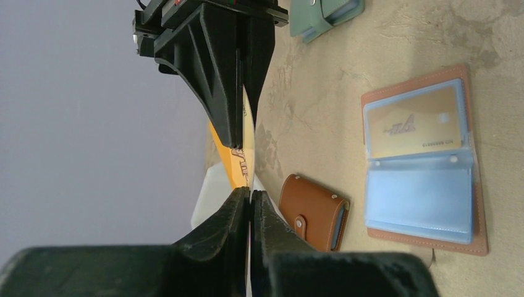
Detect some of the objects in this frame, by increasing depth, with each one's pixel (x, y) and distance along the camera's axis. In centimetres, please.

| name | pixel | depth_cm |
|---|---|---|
| gold plastic card | [239, 164] | 16.8 |
| open brown card holder | [479, 246] | 21.4 |
| gold plastic card | [428, 122] | 24.2 |
| brown leather wallet | [318, 215] | 33.6 |

